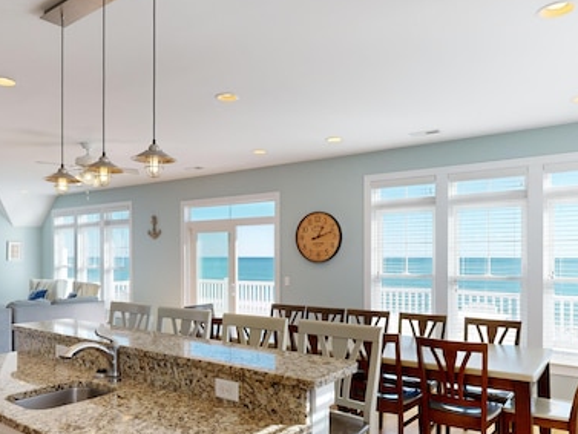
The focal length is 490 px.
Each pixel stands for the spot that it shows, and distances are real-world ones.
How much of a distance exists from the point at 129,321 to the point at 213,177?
4177mm

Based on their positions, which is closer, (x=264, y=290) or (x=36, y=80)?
(x=36, y=80)

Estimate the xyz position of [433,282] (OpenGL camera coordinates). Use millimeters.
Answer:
(1501, -721, -5528)

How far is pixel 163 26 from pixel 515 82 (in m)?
2.50

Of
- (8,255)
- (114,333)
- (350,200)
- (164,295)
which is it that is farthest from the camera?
(8,255)

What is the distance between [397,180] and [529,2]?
3.25 m

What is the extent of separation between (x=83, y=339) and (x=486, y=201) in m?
4.29

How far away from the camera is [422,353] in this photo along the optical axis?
135 inches

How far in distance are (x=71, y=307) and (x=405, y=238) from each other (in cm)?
450

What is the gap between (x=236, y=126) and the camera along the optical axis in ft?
15.4

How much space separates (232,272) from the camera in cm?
714

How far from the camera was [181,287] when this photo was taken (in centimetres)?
748

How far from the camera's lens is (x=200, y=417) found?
1.70 m

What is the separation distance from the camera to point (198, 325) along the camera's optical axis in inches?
125

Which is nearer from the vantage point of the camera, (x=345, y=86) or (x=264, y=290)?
(x=345, y=86)

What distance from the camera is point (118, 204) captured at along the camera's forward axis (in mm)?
8418

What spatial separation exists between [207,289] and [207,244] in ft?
2.23

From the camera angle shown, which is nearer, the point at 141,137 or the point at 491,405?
the point at 491,405

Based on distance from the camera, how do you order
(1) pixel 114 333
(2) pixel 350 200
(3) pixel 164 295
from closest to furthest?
(1) pixel 114 333 → (2) pixel 350 200 → (3) pixel 164 295

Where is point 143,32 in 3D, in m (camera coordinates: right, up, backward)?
(-0.80, 1.00, -2.67)

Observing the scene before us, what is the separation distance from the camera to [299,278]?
6.46 m

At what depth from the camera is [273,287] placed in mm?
6760

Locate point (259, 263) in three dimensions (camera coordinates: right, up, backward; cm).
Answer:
(-43, -66, -694)
